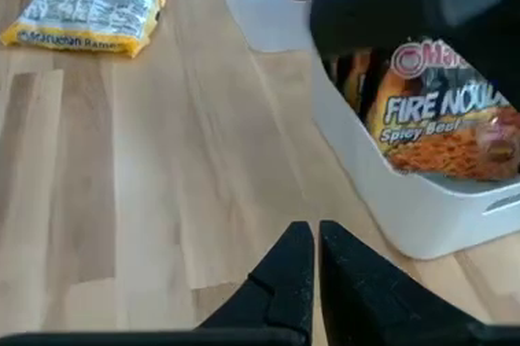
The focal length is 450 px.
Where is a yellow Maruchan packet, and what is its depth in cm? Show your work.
Position in the image: (92, 11)
Endpoints: (28, 5), (158, 18)
Size in pixels = √((158 − 28)² + (18 − 5)²) = 131 px
True size ≈ 12.7 cm
Depth = focal length × true size / size in pixels = 450 × 12.7 / 131 = 43.6 cm
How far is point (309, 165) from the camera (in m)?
0.358
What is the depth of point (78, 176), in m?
0.333
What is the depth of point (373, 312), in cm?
6.4
